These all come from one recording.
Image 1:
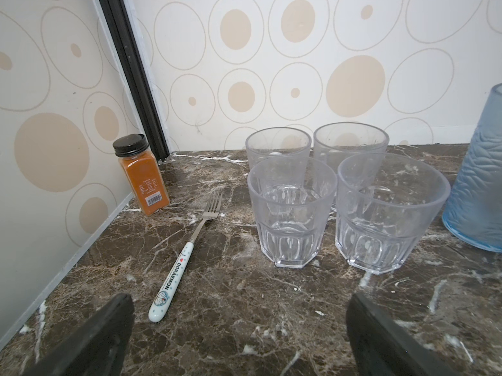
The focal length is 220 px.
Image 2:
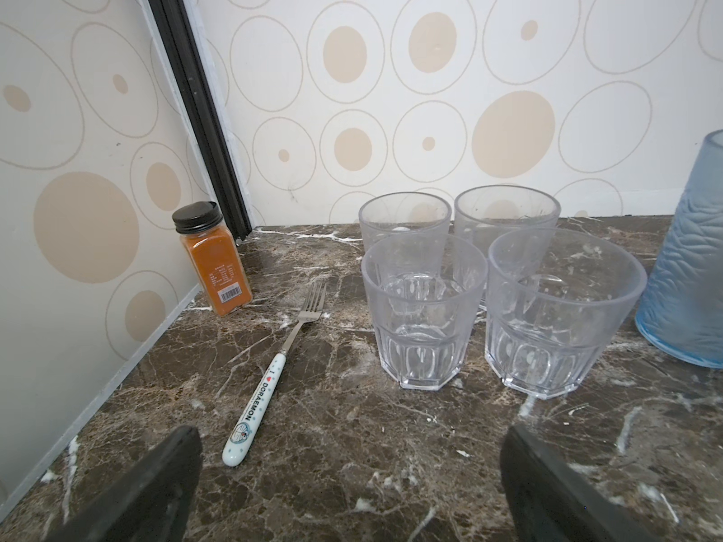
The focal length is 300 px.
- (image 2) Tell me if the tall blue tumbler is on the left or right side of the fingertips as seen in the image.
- Right
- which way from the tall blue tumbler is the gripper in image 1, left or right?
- Left
